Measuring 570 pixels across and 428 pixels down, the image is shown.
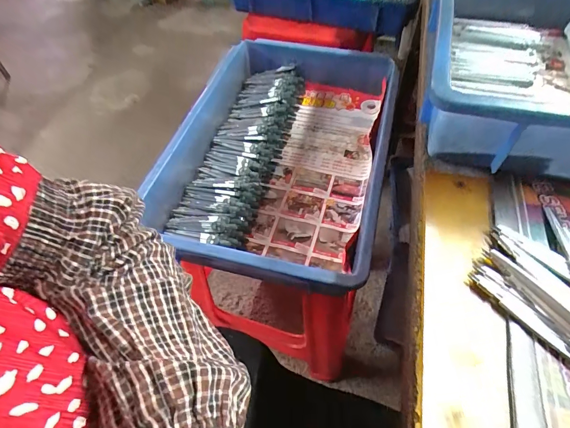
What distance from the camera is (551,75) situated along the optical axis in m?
0.389

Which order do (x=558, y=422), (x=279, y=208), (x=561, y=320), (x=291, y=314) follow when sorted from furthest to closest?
(x=291, y=314)
(x=279, y=208)
(x=561, y=320)
(x=558, y=422)

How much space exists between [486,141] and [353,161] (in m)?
0.270

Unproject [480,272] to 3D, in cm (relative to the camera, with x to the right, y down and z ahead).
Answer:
(14.4, 4.3, 26.1)

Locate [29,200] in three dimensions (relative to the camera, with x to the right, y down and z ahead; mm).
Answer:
(-157, -8, 217)

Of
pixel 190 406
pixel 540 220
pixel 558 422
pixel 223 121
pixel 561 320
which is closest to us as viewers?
pixel 190 406

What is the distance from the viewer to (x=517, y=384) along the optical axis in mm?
217

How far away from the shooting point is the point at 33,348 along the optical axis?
18.2 cm

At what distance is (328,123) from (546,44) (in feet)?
1.001

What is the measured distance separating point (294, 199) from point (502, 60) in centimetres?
30.0

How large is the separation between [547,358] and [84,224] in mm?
320

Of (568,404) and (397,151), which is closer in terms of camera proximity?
(568,404)

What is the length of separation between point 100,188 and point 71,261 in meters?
0.058

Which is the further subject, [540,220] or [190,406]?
[540,220]

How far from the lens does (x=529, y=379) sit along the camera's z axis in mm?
220

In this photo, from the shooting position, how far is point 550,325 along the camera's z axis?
0.234 meters

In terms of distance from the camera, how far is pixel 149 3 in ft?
7.052

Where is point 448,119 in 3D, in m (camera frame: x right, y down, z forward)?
(0.128, -0.073, 0.276)

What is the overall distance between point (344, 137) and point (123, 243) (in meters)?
0.410

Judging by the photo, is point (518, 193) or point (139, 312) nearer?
point (139, 312)

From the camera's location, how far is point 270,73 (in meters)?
0.640

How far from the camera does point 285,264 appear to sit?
0.378 m

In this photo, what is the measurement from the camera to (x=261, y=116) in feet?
1.895
